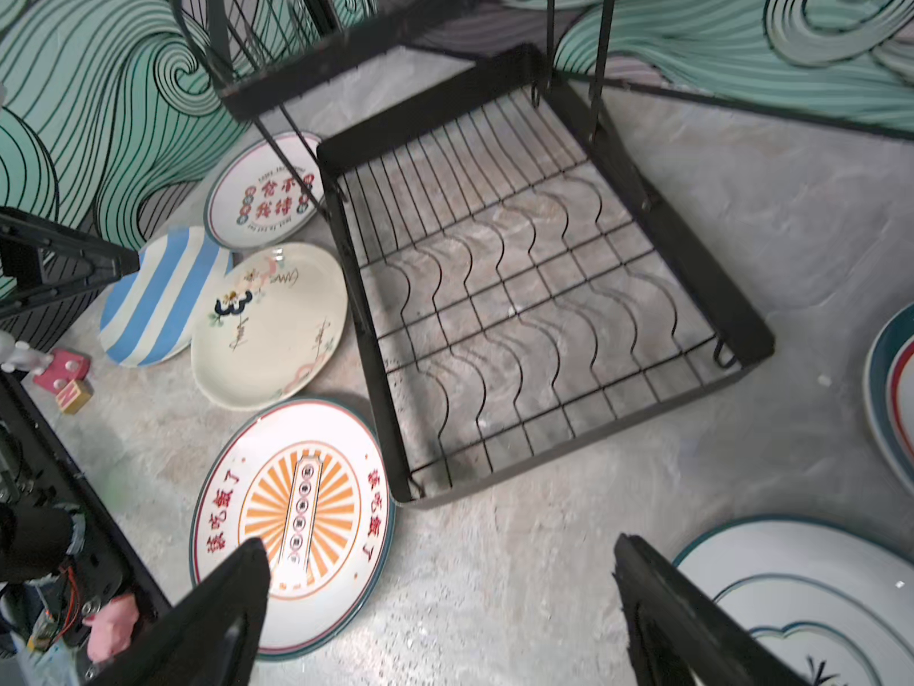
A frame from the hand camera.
Input: How far off is the small teal-rimmed plate at column 845, row 610 from the hand's fingertips? [cm]
Output: 32.4cm
